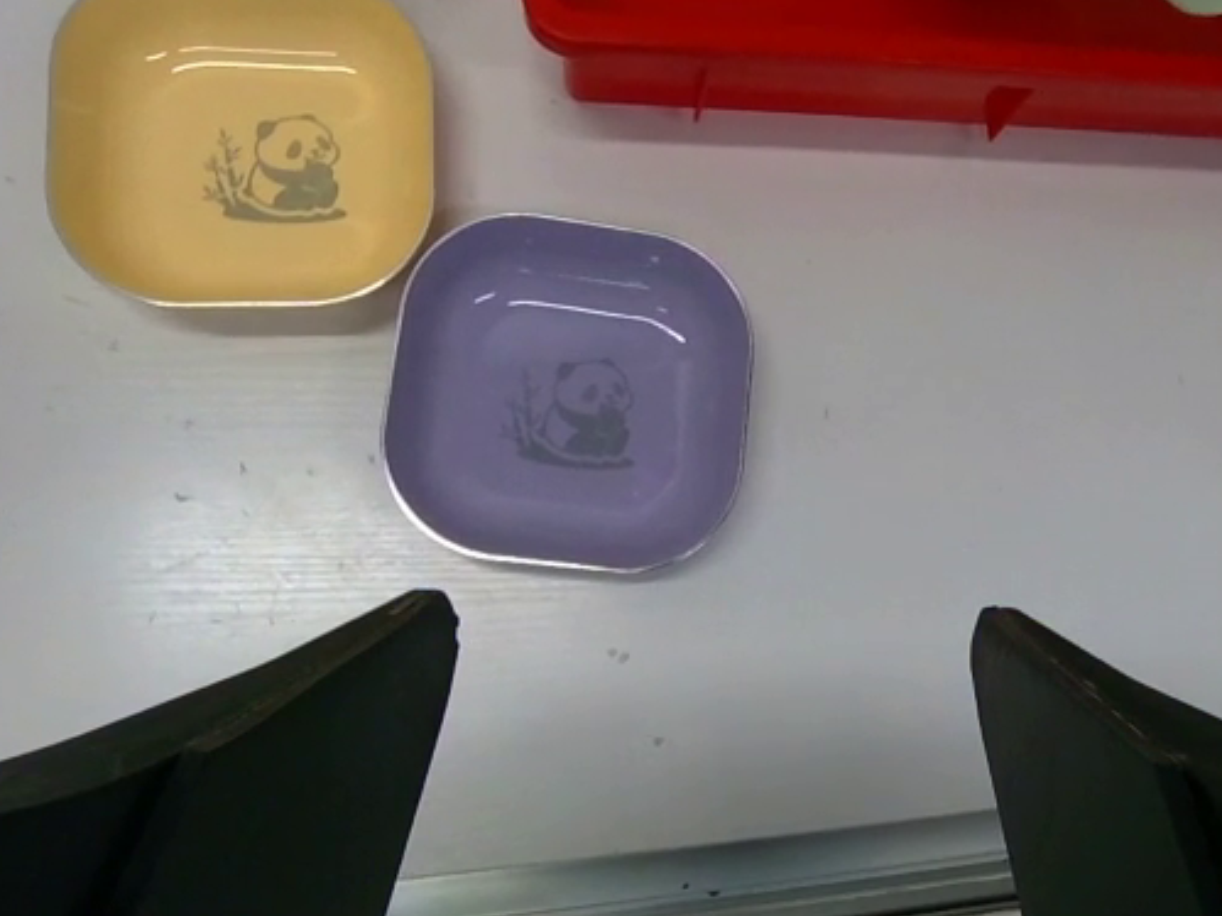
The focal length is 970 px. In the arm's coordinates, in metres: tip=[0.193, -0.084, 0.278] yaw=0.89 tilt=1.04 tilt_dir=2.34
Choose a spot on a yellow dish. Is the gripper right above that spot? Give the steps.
Yellow dish: pixel (243, 160)
Going straight down, the gripper lands at: (612, 640)
Error right in the image: about -0.163 m
Error up in the image: about 0.201 m
Image right, in the arm's axes = (cos(yaw), sin(yaw)) = (cos(0.89), sin(0.89)) = (0.629, 0.777)
Image up, in the arm's axes = (-sin(yaw), cos(yaw)) = (-0.777, 0.629)
Move = error right * image right + error up * image up = -0.163 * (0.629, 0.777) + 0.201 * (-0.777, 0.629) = (-0.259, 0.000) m
Goal = tip + move = (0.193, -0.084) + (-0.259, 0.000) = (-0.066, -0.084) m
Distance to move = sqrt((-0.259)^2 + 0.000^2) = 0.259 m
Lined up (within 0.02 m)? 0.259 >= 0.02, so no
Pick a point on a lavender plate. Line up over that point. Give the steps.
Lavender plate: pixel (564, 429)
Going straight down, the gripper lands at: (612, 640)
Error right in the image: about -0.024 m
Error up in the image: about 0.091 m
Image right, in the arm's axes = (cos(yaw), sin(yaw)) = (cos(0.89), sin(0.89)) = (0.629, 0.777)
Image up, in the arm's axes = (-sin(yaw), cos(yaw)) = (-0.777, 0.629)
Move = error right * image right + error up * image up = -0.024 * (0.629, 0.777) + 0.091 * (-0.777, 0.629) = (-0.086, 0.039) m
Goal = tip + move = (0.193, -0.084) + (-0.086, 0.039) = (0.107, -0.045) m
Distance to move = sqrt((-0.086)^2 + 0.039^2) = 0.094 m
Lined up to begin with (within 0.02 m)? 0.094 >= 0.02, so no
